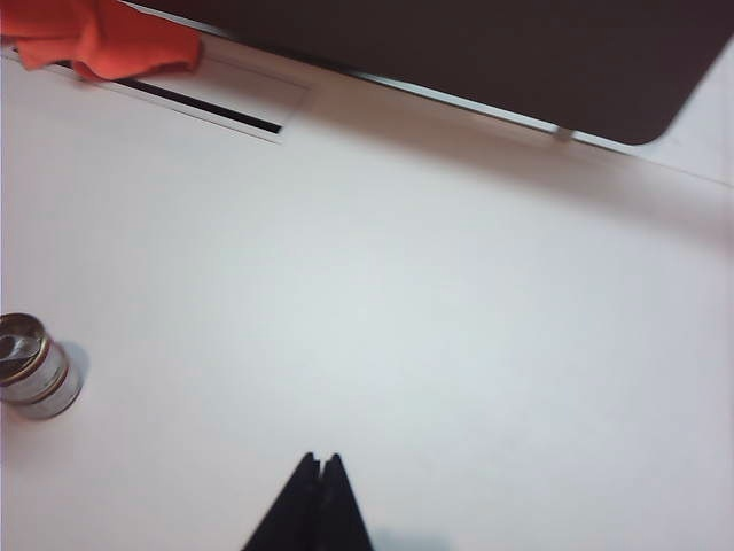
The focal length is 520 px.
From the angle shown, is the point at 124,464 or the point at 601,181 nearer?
the point at 124,464

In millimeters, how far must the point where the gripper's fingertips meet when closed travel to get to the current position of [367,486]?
330

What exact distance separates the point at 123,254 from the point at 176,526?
25.8 centimetres

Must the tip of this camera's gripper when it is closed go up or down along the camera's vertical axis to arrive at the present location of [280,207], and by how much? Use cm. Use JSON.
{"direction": "up", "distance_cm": 10.8}

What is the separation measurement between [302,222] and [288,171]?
2.93 inches

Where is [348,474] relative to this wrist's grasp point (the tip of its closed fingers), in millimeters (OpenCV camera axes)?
(-11, 118, 309)

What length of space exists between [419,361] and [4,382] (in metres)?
0.312

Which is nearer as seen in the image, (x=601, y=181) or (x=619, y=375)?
(x=619, y=375)

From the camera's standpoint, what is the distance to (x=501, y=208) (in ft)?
1.889

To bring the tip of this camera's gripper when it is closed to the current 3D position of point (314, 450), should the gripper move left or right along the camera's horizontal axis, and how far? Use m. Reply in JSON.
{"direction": "left", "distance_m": 0.038}

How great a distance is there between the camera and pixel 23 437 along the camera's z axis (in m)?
0.402

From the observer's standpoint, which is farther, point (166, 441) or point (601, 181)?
point (601, 181)

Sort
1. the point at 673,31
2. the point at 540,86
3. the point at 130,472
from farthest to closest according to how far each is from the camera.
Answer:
the point at 540,86 > the point at 673,31 > the point at 130,472

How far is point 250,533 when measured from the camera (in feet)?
1.236

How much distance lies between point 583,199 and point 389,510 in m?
0.398

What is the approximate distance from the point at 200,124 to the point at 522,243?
0.393 m

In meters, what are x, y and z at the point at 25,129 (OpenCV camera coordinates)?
(-0.391, -0.163, 0.589)

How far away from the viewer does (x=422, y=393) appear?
0.447 meters

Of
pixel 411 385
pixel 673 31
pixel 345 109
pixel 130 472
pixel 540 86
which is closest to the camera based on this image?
pixel 130 472

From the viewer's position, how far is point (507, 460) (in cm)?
42.0

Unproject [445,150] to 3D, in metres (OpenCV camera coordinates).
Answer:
(0.086, -0.146, 0.621)

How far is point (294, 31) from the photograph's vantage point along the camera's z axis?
25.35 inches

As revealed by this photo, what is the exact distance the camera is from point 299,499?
8.4 cm

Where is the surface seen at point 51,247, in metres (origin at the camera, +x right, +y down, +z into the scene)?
(-0.309, -0.025, 0.503)

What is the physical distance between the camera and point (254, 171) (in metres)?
0.578

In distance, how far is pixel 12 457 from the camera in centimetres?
39.3

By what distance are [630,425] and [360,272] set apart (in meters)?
0.273
